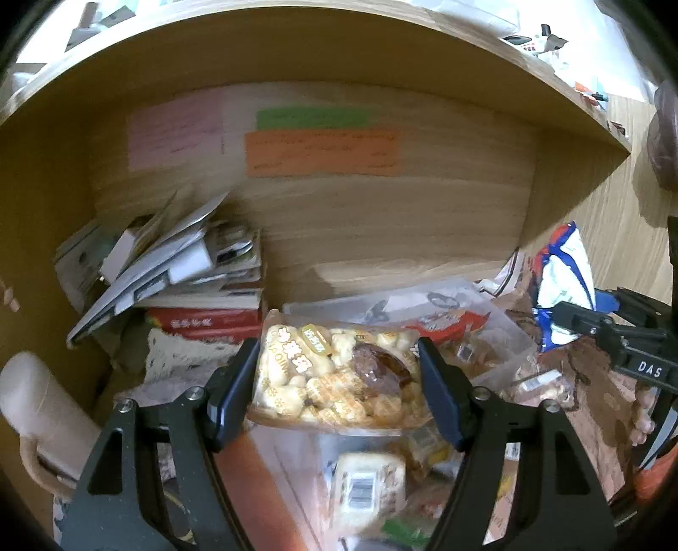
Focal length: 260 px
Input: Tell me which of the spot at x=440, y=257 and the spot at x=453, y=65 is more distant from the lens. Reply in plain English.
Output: Of the spot at x=440, y=257 and the spot at x=453, y=65, the more distant from the viewpoint is the spot at x=440, y=257.
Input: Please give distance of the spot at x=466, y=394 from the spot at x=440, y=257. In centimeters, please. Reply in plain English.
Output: The distance of the spot at x=466, y=394 from the spot at x=440, y=257 is about 40.0 centimeters.
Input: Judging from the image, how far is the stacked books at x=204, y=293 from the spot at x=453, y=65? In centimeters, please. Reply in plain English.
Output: The direct distance between the stacked books at x=204, y=293 and the spot at x=453, y=65 works out to 33.6 centimeters.
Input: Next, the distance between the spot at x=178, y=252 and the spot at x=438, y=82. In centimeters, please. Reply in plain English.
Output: The distance from the spot at x=178, y=252 to the spot at x=438, y=82 is 31.5 centimeters.
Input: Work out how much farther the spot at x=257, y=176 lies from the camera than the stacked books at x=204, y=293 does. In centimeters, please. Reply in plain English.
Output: The front-to-back separation from the stacked books at x=204, y=293 back to the spot at x=257, y=176 is 4.3 centimeters.
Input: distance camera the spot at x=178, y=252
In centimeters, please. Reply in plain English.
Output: Relative to the camera, the spot at x=178, y=252 sits at a depth of 19.2 centimeters.
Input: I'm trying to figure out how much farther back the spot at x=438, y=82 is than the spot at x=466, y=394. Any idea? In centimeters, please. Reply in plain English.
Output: The difference in camera distance, the spot at x=438, y=82 minus the spot at x=466, y=394, is 14.2 centimeters.
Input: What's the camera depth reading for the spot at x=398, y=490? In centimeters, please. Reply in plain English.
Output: Along the camera's viewing axis, the spot at x=398, y=490 is 14.1 centimeters out.
